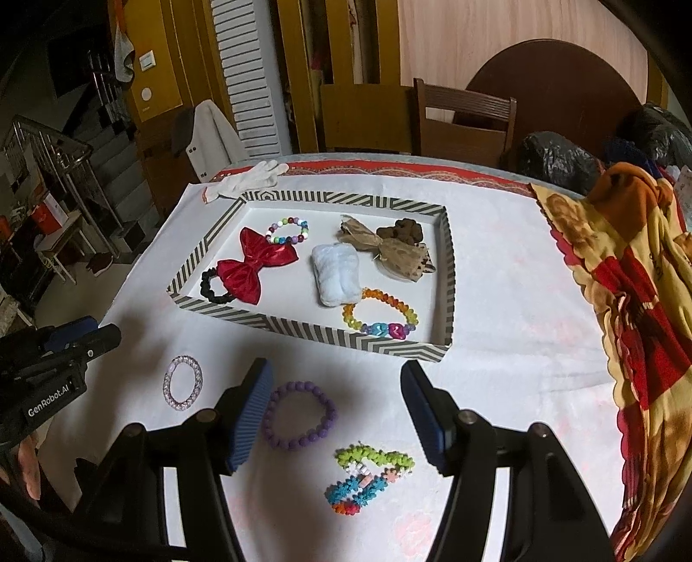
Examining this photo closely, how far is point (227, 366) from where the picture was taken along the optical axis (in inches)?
10.24

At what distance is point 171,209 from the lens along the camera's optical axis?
40.25 inches

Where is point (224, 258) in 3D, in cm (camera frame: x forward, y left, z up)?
(36.5, 16.2, 5.5)

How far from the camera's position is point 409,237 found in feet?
1.055

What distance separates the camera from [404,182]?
0.467 m

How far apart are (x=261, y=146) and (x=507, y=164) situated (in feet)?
3.390

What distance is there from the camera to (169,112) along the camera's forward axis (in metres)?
0.768

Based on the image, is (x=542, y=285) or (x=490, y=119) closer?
(x=542, y=285)

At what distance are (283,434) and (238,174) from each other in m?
0.538

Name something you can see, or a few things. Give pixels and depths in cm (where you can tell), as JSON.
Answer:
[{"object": "shallow striped tray", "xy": [312, 331], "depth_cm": 25.1}, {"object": "small multicoloured bead bracelet", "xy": [288, 231]}, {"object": "patterned orange blanket", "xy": [640, 281]}, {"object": "black scrunchie", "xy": [212, 287], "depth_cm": 32.9}, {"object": "purple beaded bracelet", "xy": [301, 415]}, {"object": "brown fabric bow", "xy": [389, 253], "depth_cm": 30.2}]

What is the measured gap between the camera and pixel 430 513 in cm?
15.6

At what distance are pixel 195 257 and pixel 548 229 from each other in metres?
0.602

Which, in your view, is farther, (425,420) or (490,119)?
(490,119)

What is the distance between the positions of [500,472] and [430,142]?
94.0 centimetres

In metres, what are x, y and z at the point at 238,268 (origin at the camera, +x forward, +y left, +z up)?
(0.307, 0.117, 0.033)

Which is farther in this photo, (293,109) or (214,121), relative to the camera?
(293,109)

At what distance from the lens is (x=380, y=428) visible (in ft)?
0.697

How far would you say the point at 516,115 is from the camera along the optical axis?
2.086 ft
